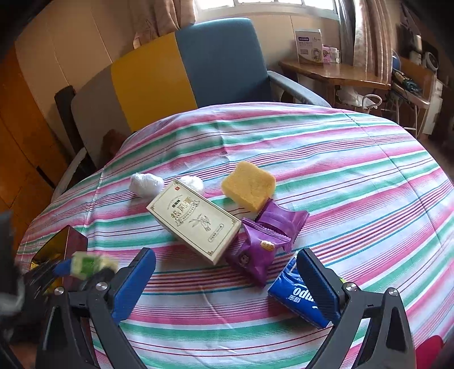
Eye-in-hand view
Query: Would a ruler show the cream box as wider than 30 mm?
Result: Yes
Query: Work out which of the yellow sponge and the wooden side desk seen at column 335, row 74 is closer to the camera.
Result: The yellow sponge
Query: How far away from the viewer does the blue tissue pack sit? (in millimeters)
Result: 135 mm
